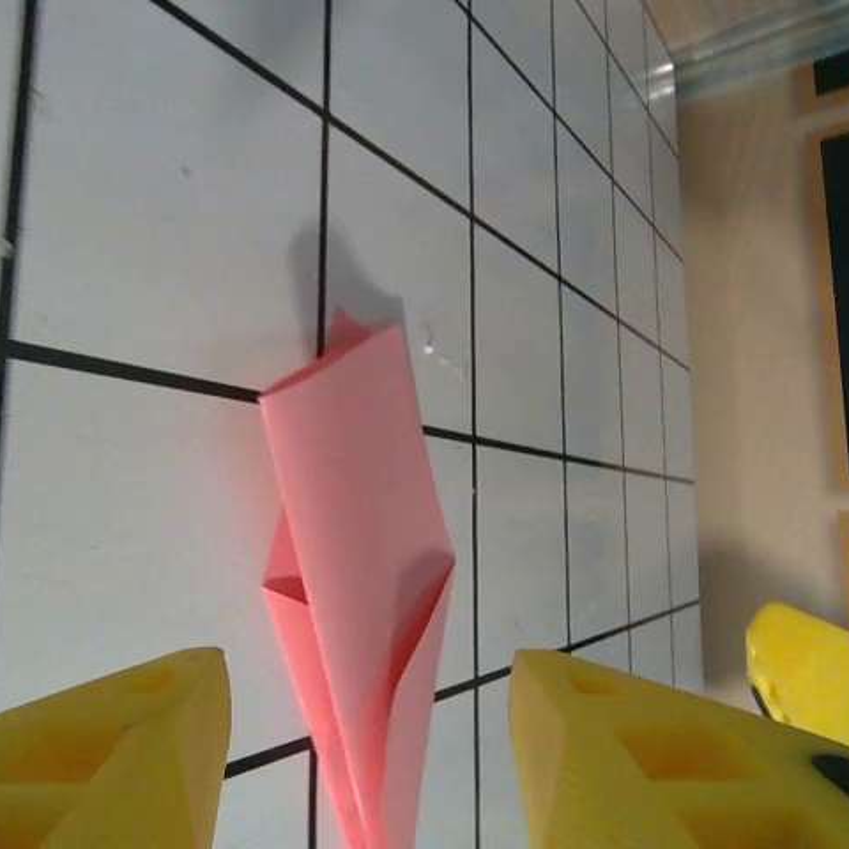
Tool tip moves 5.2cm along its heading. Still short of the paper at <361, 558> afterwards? Yep
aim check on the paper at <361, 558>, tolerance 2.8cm Nope
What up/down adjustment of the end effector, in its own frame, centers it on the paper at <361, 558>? Down by 6.4cm
